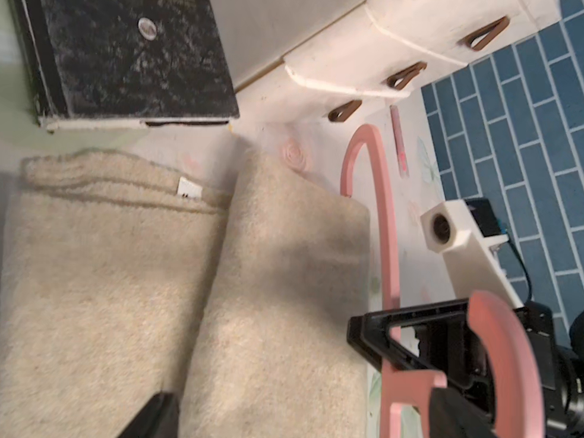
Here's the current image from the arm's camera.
[request] Left or right: which way must the jaws travel to line up with the black notebook at column 124, row 57? Tell me briefly.
[reply] Easy: left.
[request] In the camera on the hand, the black notebook at column 124, row 57 is how much up or down from the gripper center line in cm? Round it. Tell me briefly.
[reply] A correction of 3 centimetres up.
